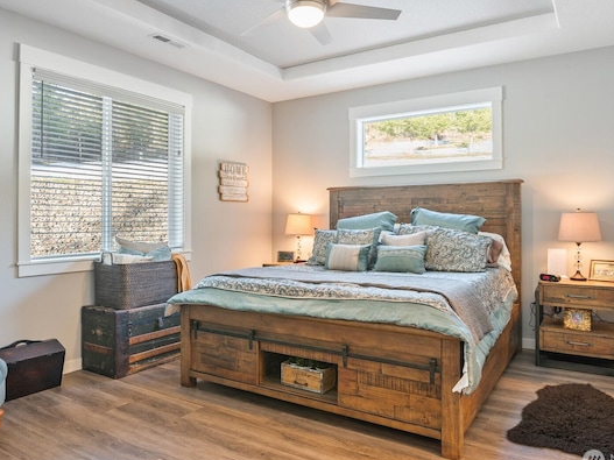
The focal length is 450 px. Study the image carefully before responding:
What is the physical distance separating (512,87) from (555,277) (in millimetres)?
1802

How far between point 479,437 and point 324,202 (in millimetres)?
3280

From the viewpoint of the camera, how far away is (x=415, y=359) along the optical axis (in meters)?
2.28

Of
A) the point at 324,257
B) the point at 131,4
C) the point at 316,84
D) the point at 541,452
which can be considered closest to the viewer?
the point at 541,452

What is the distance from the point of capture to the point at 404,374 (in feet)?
7.58

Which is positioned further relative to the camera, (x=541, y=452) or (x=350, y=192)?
(x=350, y=192)

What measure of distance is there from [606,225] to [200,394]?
3.50 metres

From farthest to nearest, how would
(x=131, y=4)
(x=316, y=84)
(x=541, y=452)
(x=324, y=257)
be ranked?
(x=316, y=84)
(x=324, y=257)
(x=131, y=4)
(x=541, y=452)

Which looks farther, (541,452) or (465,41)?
(465,41)

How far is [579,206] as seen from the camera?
3818 mm

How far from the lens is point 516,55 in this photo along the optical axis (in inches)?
155

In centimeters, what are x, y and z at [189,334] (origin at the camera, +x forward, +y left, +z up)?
(314, 82, -73)

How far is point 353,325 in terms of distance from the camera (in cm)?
244

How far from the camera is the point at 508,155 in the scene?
163 inches

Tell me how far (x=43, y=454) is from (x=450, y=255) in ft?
9.47

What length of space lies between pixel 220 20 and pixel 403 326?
2848 millimetres

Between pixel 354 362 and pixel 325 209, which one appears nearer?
pixel 354 362

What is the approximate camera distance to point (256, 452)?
224cm

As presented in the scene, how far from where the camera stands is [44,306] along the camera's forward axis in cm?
339

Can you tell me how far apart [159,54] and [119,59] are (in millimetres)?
333

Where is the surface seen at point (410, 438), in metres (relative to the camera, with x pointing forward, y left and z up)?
(2.36, -0.55, -1.11)

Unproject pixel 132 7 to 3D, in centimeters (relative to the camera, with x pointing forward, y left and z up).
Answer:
(327, 126, 161)

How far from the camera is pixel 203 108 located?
467cm
